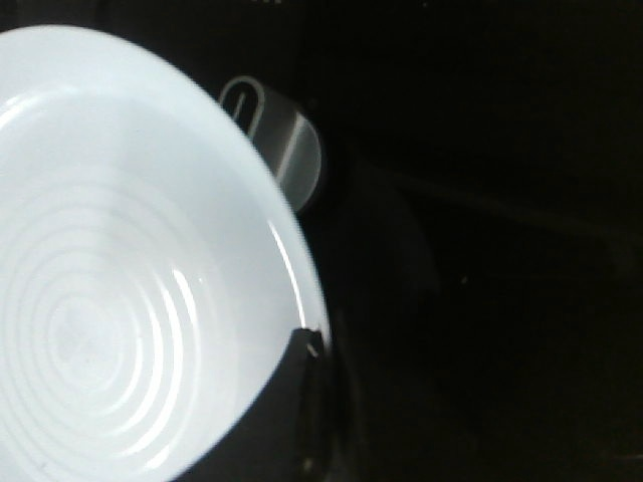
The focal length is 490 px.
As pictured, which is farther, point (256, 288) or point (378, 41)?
point (378, 41)

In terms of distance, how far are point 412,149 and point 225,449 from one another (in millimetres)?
120

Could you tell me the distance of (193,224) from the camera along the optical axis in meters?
0.130

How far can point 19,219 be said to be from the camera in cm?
14.7

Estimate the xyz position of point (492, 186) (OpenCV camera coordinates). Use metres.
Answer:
(0.053, -0.013, 0.152)

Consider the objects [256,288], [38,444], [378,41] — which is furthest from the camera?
[378,41]

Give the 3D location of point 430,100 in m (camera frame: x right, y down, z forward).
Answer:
(0.037, -0.042, 0.162)

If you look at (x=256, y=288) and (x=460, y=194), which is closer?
(x=256, y=288)

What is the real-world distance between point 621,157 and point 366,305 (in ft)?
0.284

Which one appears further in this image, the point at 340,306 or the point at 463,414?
the point at 340,306

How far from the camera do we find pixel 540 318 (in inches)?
5.65

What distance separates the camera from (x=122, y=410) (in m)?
0.140

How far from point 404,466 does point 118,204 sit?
0.107m

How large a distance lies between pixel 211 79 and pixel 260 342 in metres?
0.120

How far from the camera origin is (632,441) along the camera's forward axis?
0.131 meters

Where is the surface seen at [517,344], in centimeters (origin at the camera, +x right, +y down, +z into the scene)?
(5.8, 3.4, 14.6)

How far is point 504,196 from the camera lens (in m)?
0.150

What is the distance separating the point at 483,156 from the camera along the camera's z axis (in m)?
0.154

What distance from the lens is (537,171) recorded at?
147mm

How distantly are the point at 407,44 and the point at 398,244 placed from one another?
67 millimetres

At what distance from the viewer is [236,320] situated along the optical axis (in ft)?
0.417

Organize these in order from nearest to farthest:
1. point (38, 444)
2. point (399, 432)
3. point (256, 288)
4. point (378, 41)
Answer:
point (399, 432) → point (256, 288) → point (38, 444) → point (378, 41)

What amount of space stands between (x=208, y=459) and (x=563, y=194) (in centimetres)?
12.2
